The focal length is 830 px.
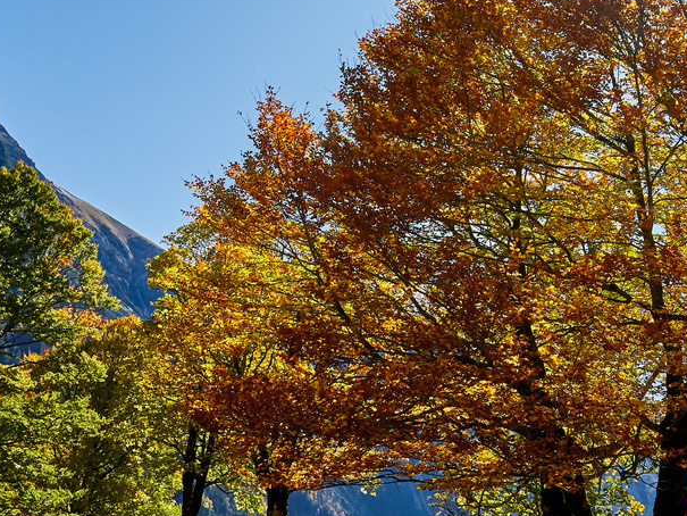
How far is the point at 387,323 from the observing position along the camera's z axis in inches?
562

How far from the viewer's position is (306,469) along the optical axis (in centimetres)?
1535

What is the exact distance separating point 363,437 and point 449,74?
607 cm

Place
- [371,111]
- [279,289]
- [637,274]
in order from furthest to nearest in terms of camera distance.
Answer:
1. [279,289]
2. [371,111]
3. [637,274]

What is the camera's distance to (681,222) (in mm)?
11428

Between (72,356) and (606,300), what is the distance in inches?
757

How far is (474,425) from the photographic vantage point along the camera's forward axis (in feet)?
43.6

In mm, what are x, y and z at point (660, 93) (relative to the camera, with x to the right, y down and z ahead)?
(4780, -2453, 11720)

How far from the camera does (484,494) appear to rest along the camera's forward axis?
22.4 m

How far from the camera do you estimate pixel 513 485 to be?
18.7 metres

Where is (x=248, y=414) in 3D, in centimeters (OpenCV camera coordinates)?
(-144, 247, 1422)

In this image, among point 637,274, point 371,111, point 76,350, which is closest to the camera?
point 637,274

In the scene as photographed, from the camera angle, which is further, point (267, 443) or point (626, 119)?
point (267, 443)

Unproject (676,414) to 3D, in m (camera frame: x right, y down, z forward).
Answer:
(5.49, 2.54, 13.30)

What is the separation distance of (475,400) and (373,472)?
251cm

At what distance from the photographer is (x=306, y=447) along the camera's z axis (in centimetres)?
1466

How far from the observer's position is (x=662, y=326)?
11.1m

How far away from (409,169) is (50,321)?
603 inches

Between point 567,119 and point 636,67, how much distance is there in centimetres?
168

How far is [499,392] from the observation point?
13.7m

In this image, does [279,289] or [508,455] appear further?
[279,289]

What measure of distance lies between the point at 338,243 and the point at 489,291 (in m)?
3.50
